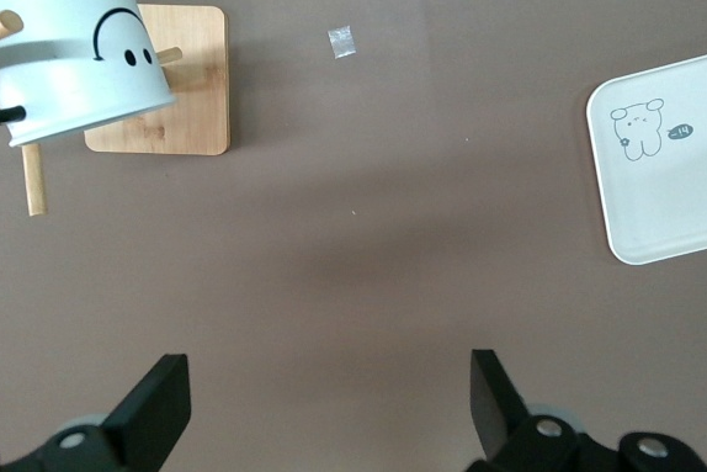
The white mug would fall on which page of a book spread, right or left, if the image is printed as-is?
left
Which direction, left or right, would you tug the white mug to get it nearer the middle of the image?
right
